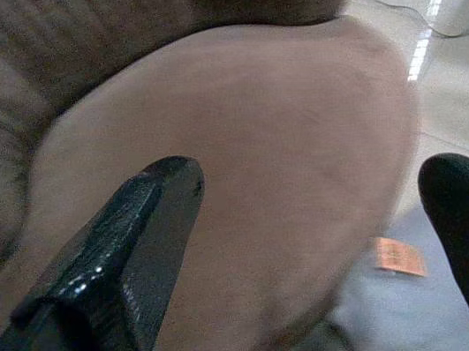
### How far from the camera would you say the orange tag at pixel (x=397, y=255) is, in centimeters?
Approximately 40.9 centimeters

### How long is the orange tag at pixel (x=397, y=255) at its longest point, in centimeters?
Approximately 5.9 centimeters

